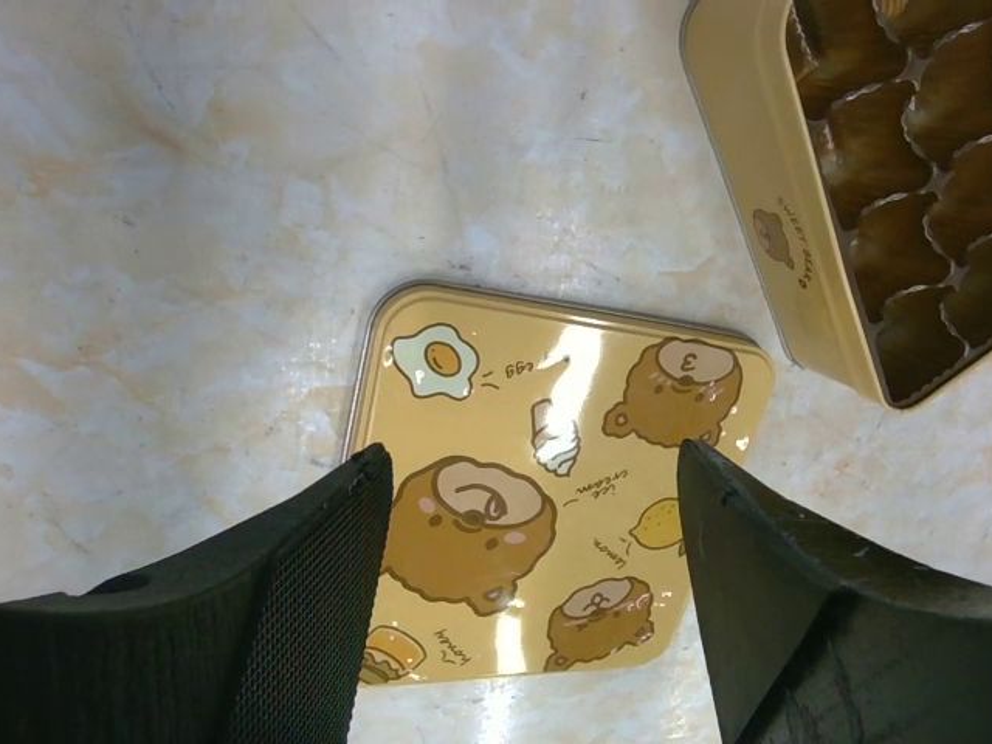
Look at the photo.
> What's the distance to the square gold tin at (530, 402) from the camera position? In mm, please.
272
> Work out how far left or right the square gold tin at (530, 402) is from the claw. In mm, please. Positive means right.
-2
